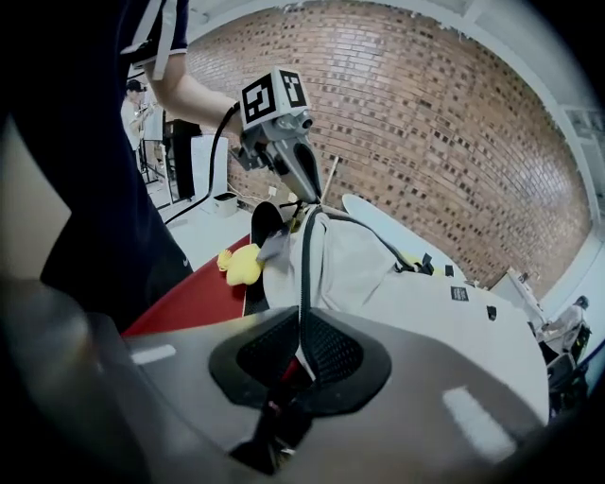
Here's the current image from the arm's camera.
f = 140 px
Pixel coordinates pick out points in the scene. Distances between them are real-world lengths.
### I'm wondering how far the spot at 227,244 is from the spot at 385,185.
About 1.465 m

### Which is further into the scene, the spot at 385,185 or the spot at 227,244?
The spot at 227,244

### Of the spot at 256,187 and the spot at 414,204, which lies nearer to the camera?
The spot at 414,204

### I'm trying to tell which is farther from the camera, the spot at 387,167 or the spot at 246,143.
The spot at 387,167

### How far is the spot at 369,186 from me, looking through this camera?
About 1.058 m

### Can you estimate how far the spot at 387,167 is from the spot at 256,187?
About 1.285 m

